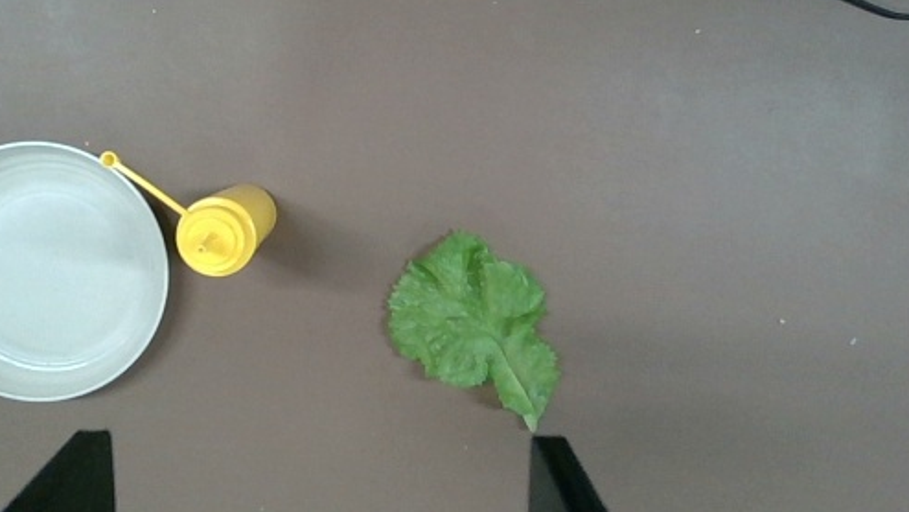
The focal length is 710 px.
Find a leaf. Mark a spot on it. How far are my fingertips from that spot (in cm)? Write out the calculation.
Where the fingertips would meet: pixel (327, 452), depth ≈ 16.4 cm
Leaf: pixel (466, 308), depth ≈ 56.6 cm
Forward = object depth − fingertip depth = 56.6 − 16.4 = 40.2 cm
Right of the fingertips ≈ 8.4 cm
Down from the fingertips ≈ 3.2 cm
Straight-line distance = √(forward² + right² + down²) = √(40.2² + 8.4² + 3.2²) = 41.2 cm
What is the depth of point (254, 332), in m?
0.572
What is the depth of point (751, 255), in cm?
58.4
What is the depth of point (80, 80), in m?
0.553
